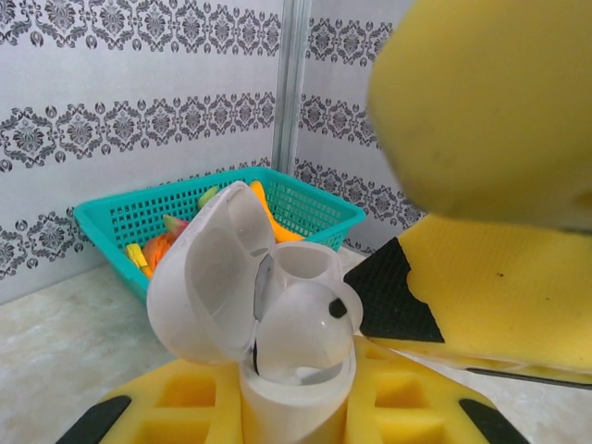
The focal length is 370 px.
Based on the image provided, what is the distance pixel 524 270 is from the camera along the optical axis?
74mm

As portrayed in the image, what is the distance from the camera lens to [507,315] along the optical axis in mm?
71

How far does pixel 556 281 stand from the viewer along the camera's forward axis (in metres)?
0.07

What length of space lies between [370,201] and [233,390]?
66.9 centimetres

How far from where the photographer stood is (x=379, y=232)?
0.71 m

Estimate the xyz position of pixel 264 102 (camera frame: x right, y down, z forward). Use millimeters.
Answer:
(-50, -240, 710)

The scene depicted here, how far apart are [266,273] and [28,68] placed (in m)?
0.46

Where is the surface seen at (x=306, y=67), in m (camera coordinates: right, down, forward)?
(0.033, -0.305, 0.701)

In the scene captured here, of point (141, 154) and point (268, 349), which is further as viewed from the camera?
point (141, 154)

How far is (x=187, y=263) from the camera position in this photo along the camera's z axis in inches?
2.29

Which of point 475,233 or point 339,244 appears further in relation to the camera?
point 339,244

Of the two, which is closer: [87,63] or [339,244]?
[87,63]

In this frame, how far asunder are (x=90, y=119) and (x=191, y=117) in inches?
6.39

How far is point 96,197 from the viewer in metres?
0.51

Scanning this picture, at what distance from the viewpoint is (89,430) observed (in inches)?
2.15

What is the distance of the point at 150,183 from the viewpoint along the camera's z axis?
57.6 cm

